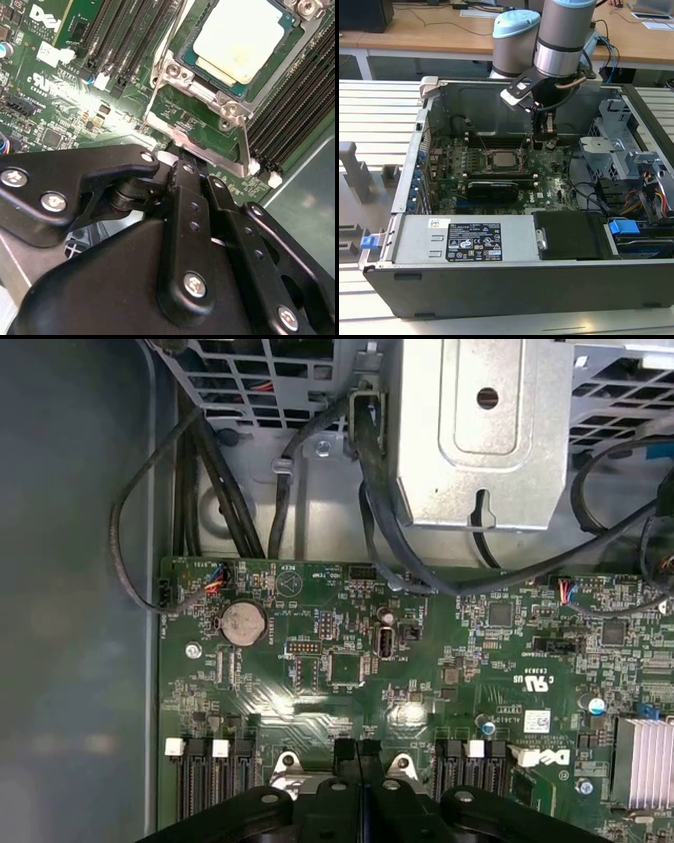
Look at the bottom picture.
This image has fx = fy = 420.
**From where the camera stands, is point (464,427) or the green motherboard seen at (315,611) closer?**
point (464,427)

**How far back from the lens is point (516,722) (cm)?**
20.6 centimetres

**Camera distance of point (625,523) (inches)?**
7.2 inches

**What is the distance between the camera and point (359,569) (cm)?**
19.7 centimetres

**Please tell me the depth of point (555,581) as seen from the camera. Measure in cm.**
18.9 centimetres

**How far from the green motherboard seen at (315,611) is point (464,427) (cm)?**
11.0 centimetres

